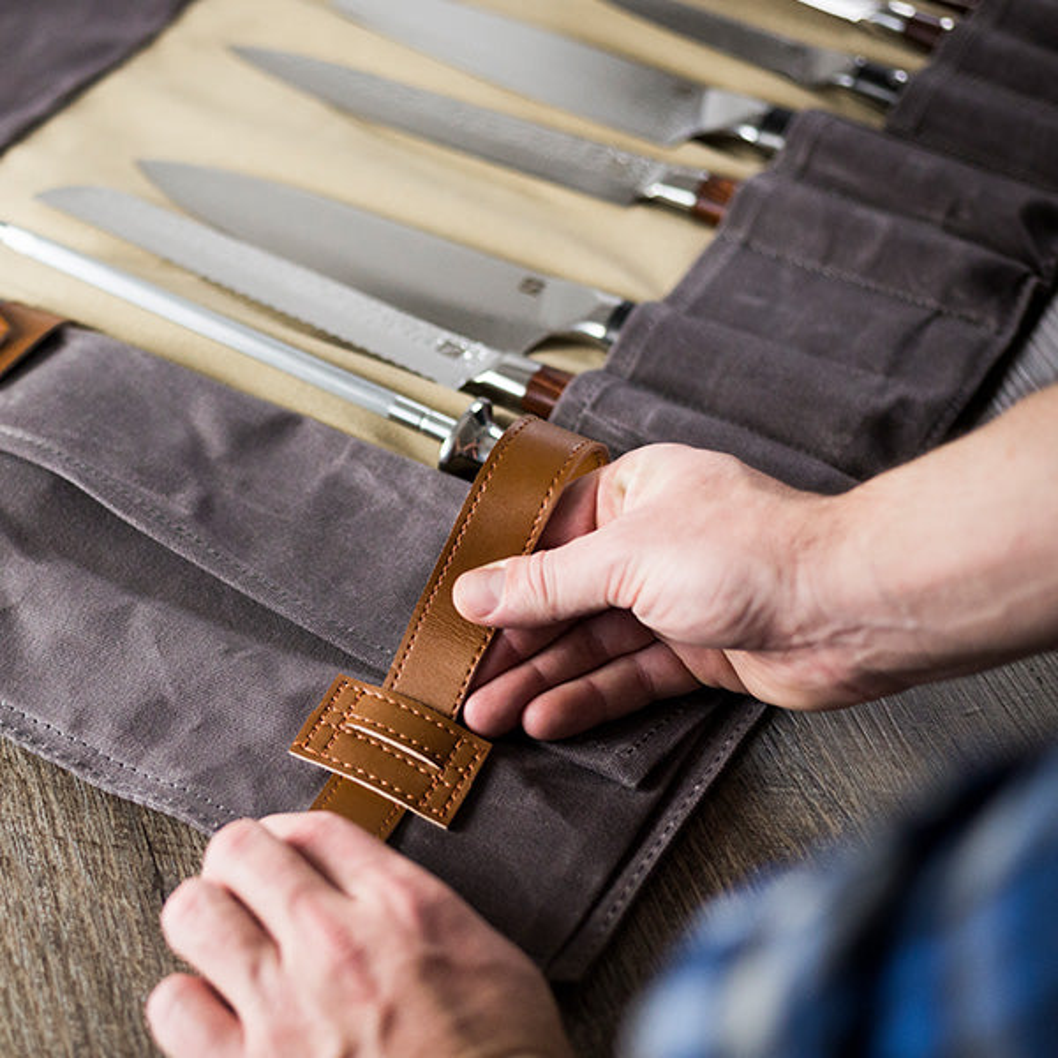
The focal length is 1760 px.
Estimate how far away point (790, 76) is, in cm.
79.4
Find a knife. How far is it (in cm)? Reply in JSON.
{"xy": [318, 298], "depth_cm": 64.3}
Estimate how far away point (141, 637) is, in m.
0.54
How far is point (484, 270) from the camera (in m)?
0.67
